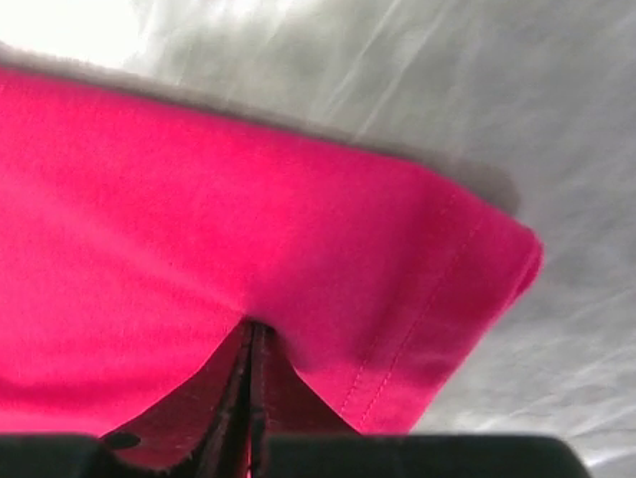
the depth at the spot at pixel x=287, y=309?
The camera is 13.8 cm from the spot at pixel x=287, y=309.
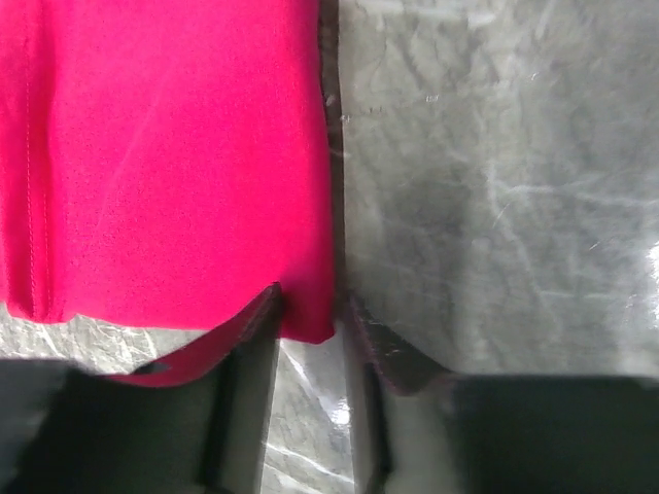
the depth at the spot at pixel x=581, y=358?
The camera is 12.3 cm from the spot at pixel x=581, y=358.
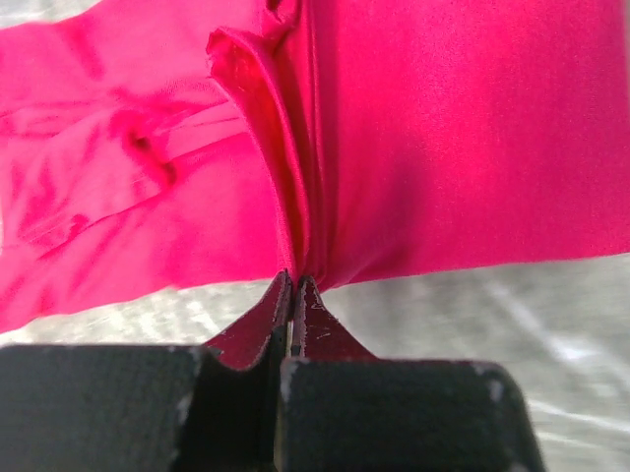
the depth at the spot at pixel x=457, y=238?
The camera is 17.0 cm from the spot at pixel x=457, y=238.
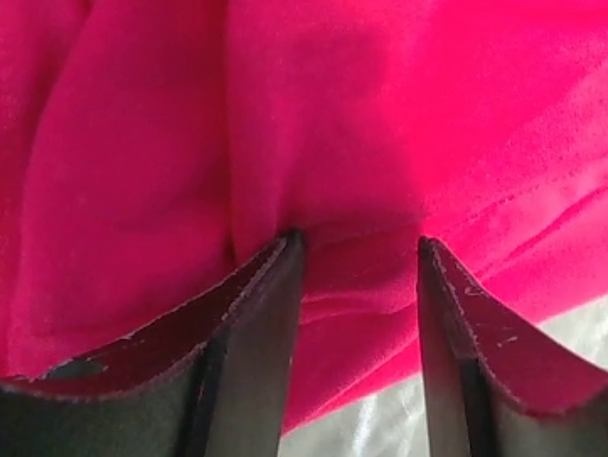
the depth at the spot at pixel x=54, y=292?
The camera is 13.2 cm from the spot at pixel x=54, y=292.
